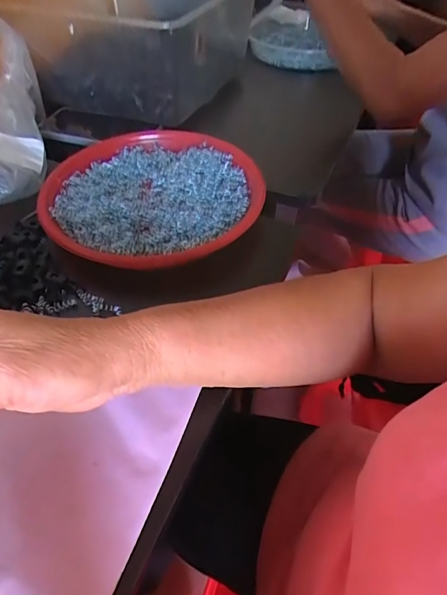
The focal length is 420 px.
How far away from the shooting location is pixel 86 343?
22.8cm

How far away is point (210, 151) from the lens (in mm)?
500

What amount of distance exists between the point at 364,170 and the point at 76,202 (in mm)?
722

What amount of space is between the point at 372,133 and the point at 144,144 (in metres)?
0.536

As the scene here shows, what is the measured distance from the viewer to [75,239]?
41.6cm

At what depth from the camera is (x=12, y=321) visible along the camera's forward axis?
0.214 meters

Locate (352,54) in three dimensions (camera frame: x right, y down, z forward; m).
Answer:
(0.159, -0.301, 0.522)

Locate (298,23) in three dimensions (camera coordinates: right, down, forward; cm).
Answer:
(15.3, -55.6, 85.7)

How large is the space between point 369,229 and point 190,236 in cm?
49.8

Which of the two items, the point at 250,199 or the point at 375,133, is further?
the point at 375,133

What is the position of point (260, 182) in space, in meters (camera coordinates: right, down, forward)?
(0.040, -0.125, 0.458)

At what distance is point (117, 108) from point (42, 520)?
0.514 metres

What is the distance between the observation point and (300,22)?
0.851 metres

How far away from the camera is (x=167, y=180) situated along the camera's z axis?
0.482 meters

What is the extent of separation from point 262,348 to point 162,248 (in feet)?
0.552

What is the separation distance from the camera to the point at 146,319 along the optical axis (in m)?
0.255

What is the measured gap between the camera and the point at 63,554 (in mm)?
252

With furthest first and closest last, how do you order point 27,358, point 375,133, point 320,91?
point 375,133
point 320,91
point 27,358

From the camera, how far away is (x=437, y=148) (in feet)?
2.301

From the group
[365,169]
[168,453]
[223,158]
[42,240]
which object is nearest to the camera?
[168,453]

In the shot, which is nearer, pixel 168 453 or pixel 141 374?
pixel 141 374

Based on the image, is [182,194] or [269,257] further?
[269,257]

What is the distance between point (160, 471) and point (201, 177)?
0.317 metres
